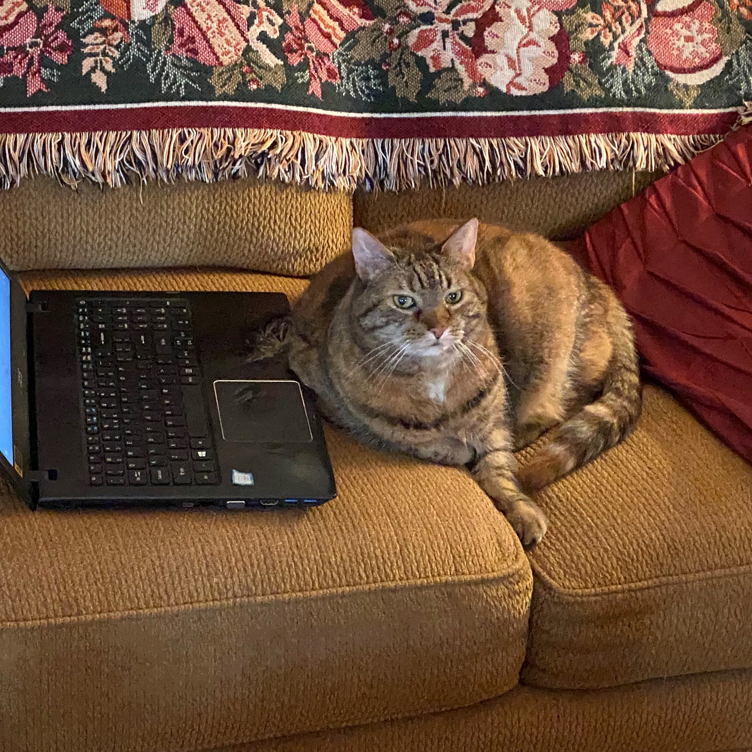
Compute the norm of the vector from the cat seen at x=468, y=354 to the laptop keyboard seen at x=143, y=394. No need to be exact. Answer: Approx. 1 foot
